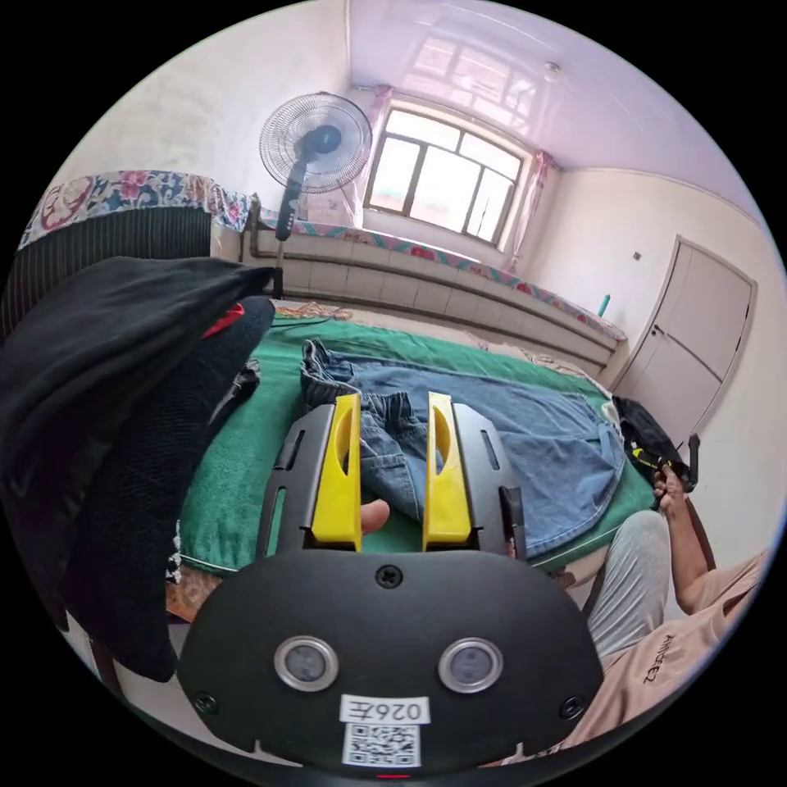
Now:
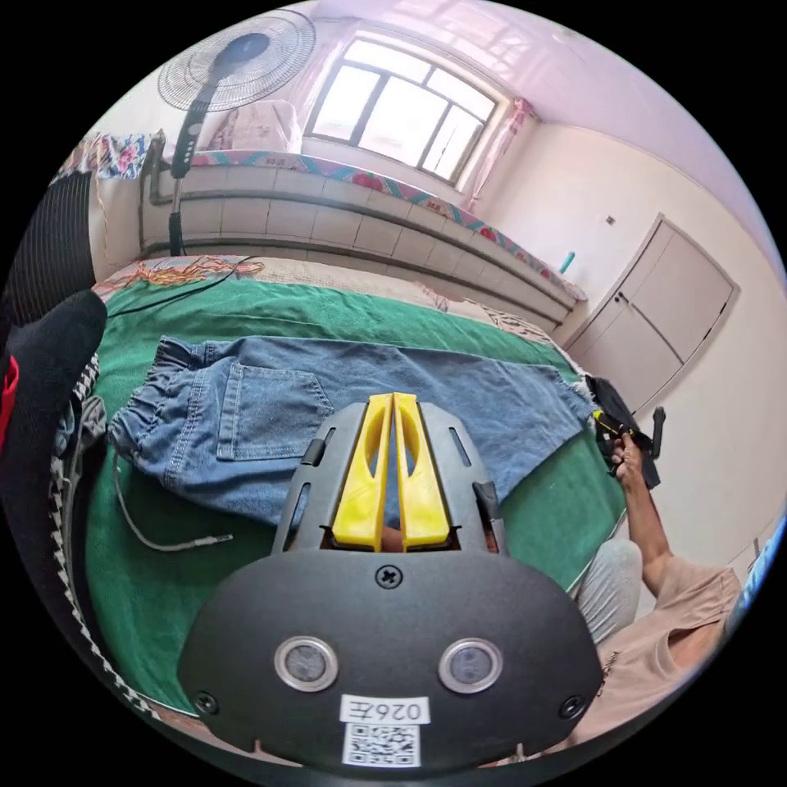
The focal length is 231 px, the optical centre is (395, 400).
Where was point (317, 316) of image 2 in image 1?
[394, 346]
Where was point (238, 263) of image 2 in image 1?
[334, 311]
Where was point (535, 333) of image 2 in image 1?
[570, 369]
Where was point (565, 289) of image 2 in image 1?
[604, 331]
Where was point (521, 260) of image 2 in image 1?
[557, 308]
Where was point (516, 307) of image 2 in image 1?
[558, 352]
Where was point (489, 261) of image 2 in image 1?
[527, 312]
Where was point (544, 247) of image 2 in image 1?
[582, 295]
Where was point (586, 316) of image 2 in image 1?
[628, 355]
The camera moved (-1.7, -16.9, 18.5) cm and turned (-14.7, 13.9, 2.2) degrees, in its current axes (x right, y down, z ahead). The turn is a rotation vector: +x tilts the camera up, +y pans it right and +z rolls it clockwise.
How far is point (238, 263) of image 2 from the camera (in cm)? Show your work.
Match in image 1: (334, 311)
Lens distortion: too large to triangulate
Depth by eye ≈ 48.3 cm
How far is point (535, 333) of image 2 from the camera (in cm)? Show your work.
Match in image 1: (570, 369)
Lens distortion: too large to triangulate
Depth by eye ≈ 103.8 cm
